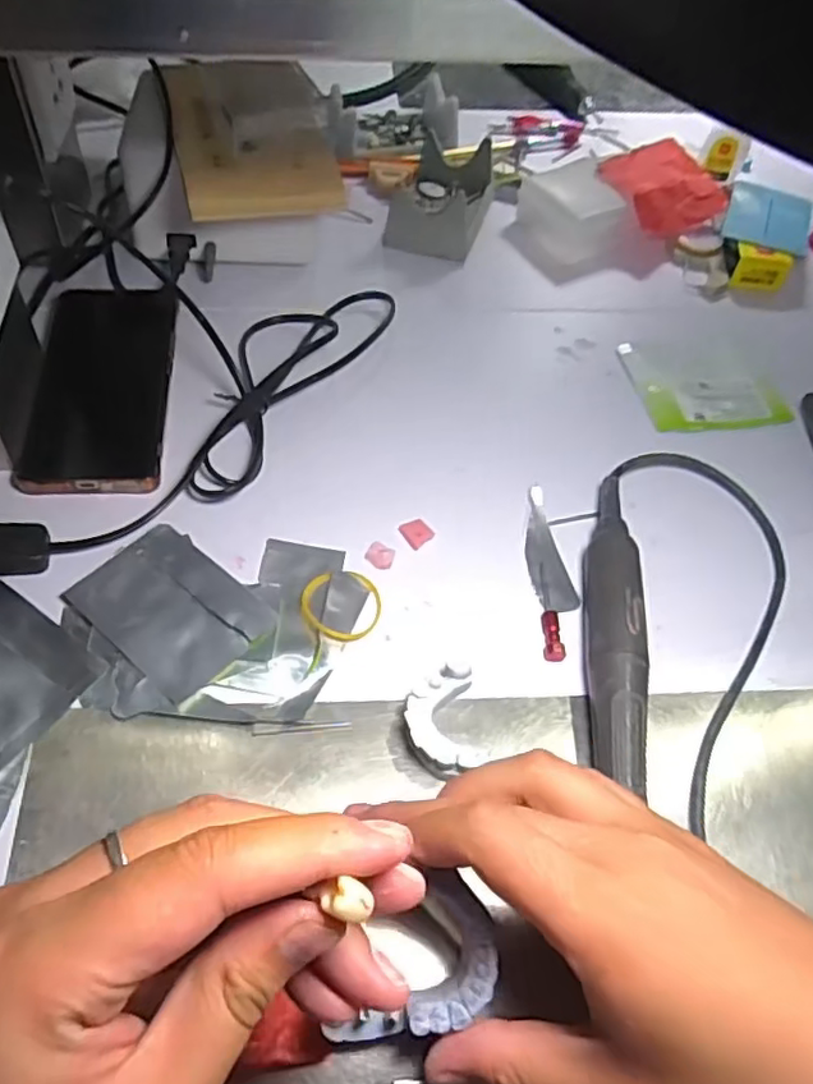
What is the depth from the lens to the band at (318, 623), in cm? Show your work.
Edge pixels: (299, 607), (382, 607)
True size parallel to the image plane ≈ 4.2 cm
Size in pixels = 382 - 299 = 83 px
Focal length ≈ 730 px
Depth = focal length · true size / size in pixels = 730 · 4.2 / 83 = 36.9 cm
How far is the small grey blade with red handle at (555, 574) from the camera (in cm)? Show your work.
Edge pixels: (531, 488), (564, 659)
True size parallel to the image plane ≈ 9.2 cm
Size in pixels = √((564 - 531)² + (659 - 488)²) = 174 px
Depth = focal length · true size / size in pixels = 730 · 9.2 / 174 = 38.6 cm
